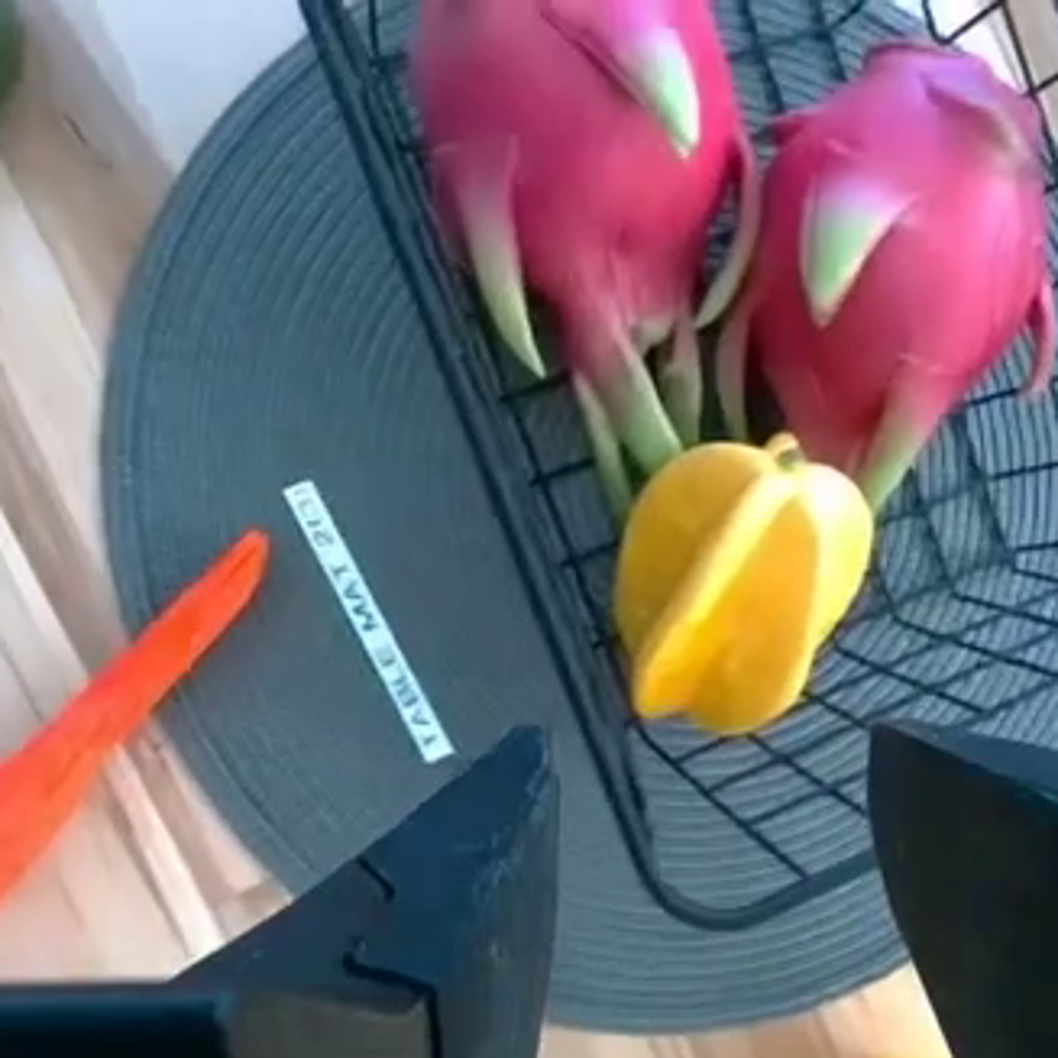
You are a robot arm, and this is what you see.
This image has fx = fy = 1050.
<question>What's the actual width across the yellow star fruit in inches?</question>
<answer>2.6 in</answer>
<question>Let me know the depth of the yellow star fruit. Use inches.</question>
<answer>11.3 in</answer>
